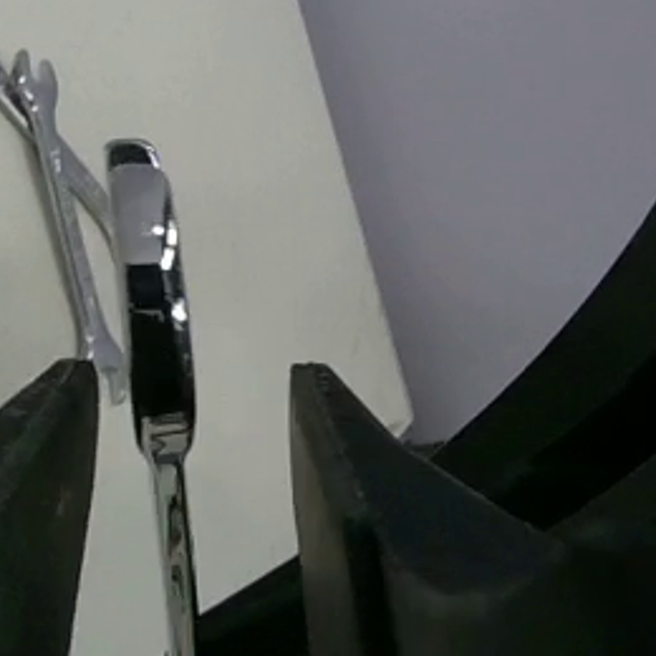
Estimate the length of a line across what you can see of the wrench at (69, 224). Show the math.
True size ≈ 15.1 cm
Edges: (27, 55), (114, 402)
Size in pixels = sqrt((114 - 27)^2 + (402 - 55)^2) = 358 px
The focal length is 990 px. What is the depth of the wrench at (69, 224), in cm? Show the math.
Depth = focal length * true size / size in pixels = 990 * 15.1 / 358 = 41.8 cm
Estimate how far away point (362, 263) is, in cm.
72.5
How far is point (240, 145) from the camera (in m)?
0.59
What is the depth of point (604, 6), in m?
0.69
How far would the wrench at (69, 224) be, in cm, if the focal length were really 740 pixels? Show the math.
Depth = focal length * true size / size in pixels = 740 * 15.1 / 358 = 31.2 cm
